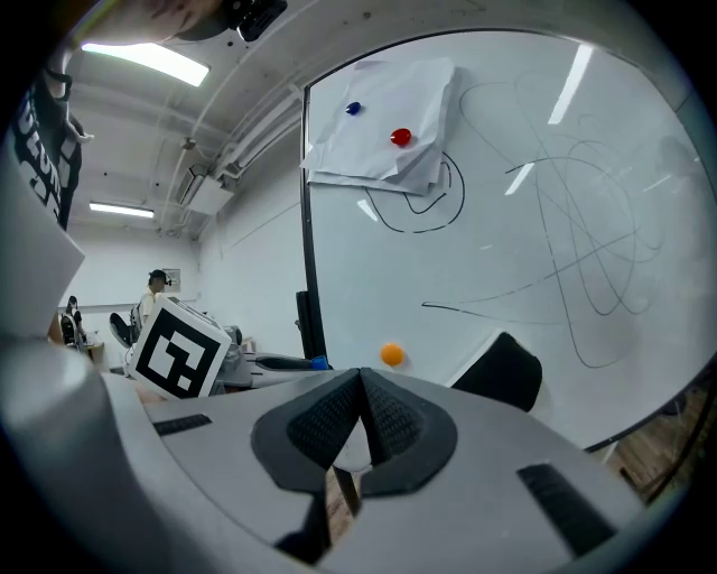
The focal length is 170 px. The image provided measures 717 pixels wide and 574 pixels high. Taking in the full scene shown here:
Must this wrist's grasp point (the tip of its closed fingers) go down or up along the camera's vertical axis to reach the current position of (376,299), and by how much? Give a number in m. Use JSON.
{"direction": "up", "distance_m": 0.034}

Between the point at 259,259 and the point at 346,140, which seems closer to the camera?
the point at 346,140

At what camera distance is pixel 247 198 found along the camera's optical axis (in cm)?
218.6

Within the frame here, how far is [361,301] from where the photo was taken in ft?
0.746

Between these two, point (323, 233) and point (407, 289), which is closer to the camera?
point (407, 289)

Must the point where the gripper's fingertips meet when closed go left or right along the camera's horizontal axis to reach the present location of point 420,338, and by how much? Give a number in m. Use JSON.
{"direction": "right", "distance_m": 0.080}

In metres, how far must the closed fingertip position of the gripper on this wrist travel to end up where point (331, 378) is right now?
0.019

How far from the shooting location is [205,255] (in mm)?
3041

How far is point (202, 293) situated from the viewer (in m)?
3.165

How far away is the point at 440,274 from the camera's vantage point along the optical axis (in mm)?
183

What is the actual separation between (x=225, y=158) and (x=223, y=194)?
0.738 m

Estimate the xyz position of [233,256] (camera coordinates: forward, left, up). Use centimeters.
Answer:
(233.0, 203.0, 46.7)

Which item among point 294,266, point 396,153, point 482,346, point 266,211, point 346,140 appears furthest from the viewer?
point 266,211

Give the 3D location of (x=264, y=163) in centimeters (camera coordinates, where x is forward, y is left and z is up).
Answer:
(201.4, 142.5, 183.4)

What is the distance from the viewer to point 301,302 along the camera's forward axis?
0.265m

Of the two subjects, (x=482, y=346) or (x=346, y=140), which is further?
(x=346, y=140)

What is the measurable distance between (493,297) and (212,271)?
13.555 feet

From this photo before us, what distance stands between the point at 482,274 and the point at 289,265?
177.3 cm

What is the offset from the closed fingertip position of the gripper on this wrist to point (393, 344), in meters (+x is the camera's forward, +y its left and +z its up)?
(0.097, -0.050, -0.022)

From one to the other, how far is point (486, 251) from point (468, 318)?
0.078 meters

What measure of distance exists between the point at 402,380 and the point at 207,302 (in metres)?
4.437

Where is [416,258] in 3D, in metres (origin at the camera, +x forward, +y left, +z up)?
(0.195, -0.067, 0.032)

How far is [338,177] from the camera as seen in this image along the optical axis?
237 millimetres

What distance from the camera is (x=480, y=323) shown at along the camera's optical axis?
0.534ft

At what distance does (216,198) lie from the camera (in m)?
2.154

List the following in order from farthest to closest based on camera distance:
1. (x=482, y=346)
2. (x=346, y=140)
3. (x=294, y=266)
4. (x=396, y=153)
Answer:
(x=294, y=266), (x=346, y=140), (x=396, y=153), (x=482, y=346)

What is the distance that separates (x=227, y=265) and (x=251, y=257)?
0.850 m
